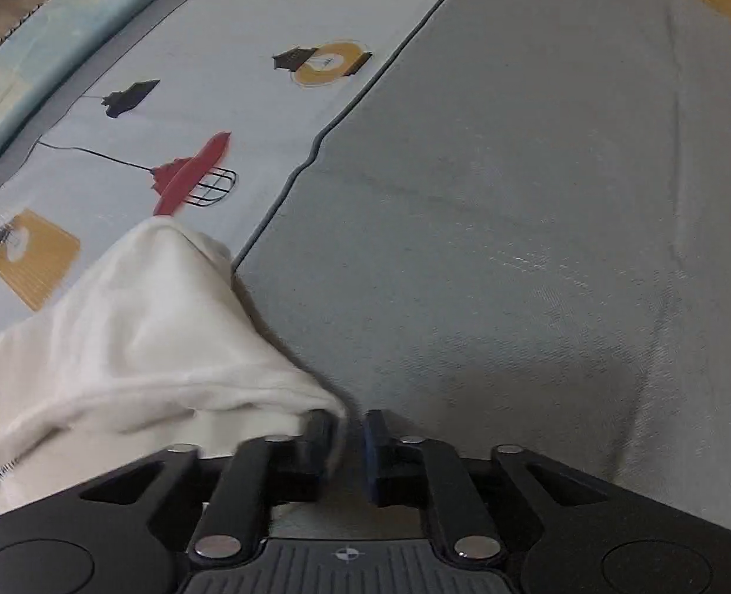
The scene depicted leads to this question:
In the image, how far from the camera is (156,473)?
7.7 centimetres

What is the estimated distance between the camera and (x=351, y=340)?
19.4 cm

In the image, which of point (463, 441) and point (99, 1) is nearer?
point (463, 441)

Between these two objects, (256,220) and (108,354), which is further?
(256,220)

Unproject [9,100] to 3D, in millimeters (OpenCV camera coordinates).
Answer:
(-478, -277, 408)

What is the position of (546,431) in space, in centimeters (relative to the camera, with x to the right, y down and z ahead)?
(7.3, 5.3, 16.0)

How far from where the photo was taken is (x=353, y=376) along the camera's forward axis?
0.611ft

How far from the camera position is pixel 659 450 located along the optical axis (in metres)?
0.146

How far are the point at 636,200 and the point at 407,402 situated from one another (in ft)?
0.528

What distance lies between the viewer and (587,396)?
16.3 centimetres

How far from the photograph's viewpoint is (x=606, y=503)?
6.1cm

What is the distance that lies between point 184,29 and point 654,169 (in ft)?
1.474

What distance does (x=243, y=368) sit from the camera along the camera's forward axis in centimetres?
15.0

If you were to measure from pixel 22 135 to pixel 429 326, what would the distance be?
50.0 cm

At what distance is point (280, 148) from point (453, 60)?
0.136 metres

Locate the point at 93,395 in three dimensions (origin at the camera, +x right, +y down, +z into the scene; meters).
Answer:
(-0.114, 0.040, 0.157)

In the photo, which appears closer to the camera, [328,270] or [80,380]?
[80,380]

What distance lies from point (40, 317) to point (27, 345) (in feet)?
0.058

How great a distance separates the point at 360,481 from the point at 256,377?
0.195ft

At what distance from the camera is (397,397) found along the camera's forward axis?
0.179 metres

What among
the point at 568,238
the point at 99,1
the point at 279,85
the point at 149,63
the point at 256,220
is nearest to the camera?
the point at 568,238

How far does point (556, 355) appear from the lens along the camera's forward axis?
0.570ft

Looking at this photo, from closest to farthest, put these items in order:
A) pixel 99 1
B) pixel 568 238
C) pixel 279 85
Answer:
1. pixel 568 238
2. pixel 279 85
3. pixel 99 1
